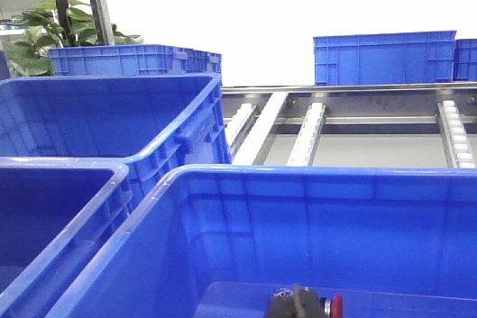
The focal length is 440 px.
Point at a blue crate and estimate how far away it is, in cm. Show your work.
Pixel: (395, 58)
Edge pixels: (315, 61), (452, 56)
Size in the image = √((452 − 315)² + (61 − 56)²) = 137 px
Real size ≈ 41.5 cm
Distance = focal length × real size ÷ size in the image = 440 × 41.5 ÷ 137 = 133.3 cm
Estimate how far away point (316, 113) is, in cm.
104.1
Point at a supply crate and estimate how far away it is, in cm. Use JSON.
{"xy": [153, 125], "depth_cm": 81.7}
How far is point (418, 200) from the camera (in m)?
0.437
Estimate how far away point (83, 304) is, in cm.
32.0
